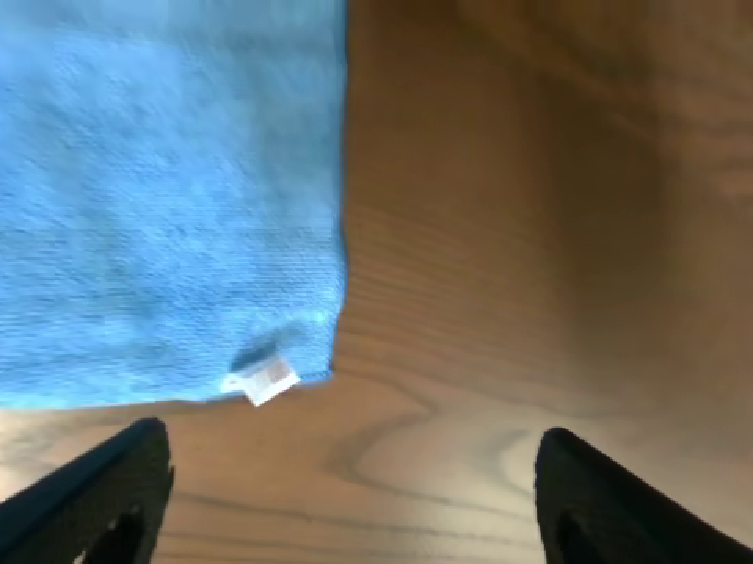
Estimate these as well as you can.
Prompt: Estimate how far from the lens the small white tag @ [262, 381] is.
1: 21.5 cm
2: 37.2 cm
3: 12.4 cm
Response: 1

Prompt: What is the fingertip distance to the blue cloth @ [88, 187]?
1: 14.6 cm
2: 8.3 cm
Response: 1

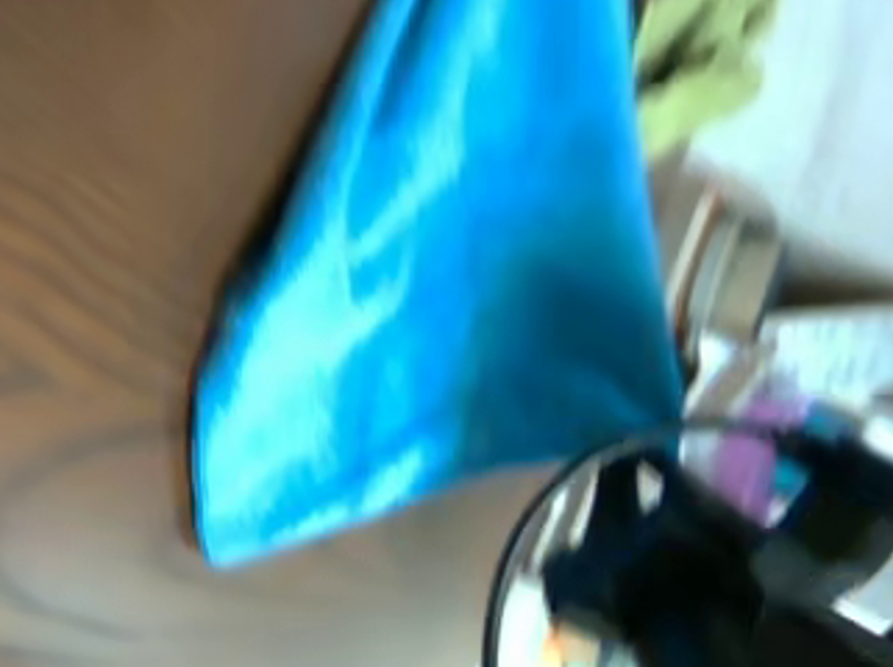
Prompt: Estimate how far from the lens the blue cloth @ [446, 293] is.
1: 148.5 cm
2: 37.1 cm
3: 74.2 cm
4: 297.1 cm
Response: 2

